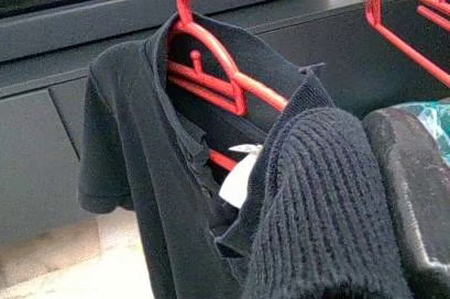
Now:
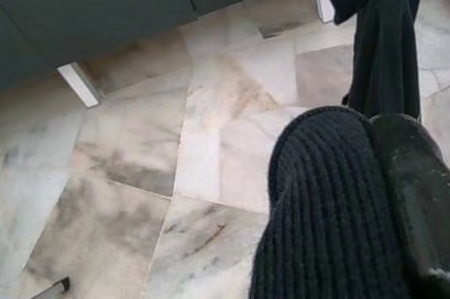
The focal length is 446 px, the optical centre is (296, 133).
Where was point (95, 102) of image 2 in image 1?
out of view
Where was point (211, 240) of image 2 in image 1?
out of view
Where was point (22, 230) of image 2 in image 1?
out of view
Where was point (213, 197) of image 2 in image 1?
out of view
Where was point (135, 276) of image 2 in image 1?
out of view
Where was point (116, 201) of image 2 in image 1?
out of view
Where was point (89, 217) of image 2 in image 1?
out of view
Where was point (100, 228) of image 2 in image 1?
out of view
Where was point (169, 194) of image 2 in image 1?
out of view
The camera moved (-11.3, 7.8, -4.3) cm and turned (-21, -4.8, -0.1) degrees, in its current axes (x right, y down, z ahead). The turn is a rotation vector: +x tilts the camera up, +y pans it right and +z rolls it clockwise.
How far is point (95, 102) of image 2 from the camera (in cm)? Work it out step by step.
In image 1: out of view, so can't triangulate
Depth ≈ 122.3 cm
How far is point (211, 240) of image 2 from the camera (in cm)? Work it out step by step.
In image 1: out of view, so can't triangulate
Depth ≈ 93.3 cm
